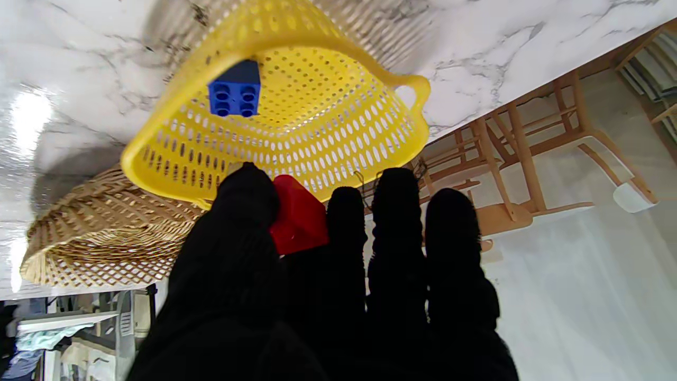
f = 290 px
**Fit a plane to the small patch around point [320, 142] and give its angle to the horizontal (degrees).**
Roughly 62 deg

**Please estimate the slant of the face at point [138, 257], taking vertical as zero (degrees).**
Roughly 28 deg

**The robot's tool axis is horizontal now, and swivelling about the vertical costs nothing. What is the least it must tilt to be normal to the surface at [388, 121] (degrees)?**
Roughly 19 deg

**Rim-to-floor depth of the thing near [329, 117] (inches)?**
Roughly 3 inches

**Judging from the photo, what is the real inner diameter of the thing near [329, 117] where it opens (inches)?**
Roughly 7 inches

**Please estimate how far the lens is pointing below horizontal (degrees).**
Roughly 21 deg

